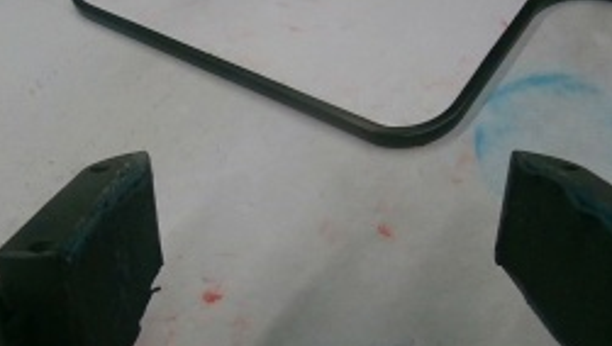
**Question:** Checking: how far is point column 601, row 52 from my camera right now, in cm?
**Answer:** 16 centimeters

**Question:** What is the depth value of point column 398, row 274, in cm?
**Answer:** 12 centimeters

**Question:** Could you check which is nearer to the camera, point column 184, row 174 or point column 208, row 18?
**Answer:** Point column 184, row 174

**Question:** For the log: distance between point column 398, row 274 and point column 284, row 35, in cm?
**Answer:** 9 centimeters

